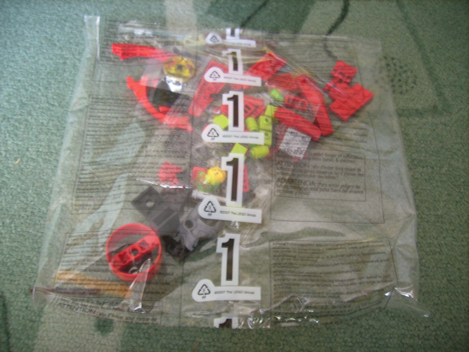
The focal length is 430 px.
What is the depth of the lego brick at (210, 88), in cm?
29.5
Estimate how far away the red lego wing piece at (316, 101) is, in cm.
30.7
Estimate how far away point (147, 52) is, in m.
0.315
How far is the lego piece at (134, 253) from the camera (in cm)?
26.2
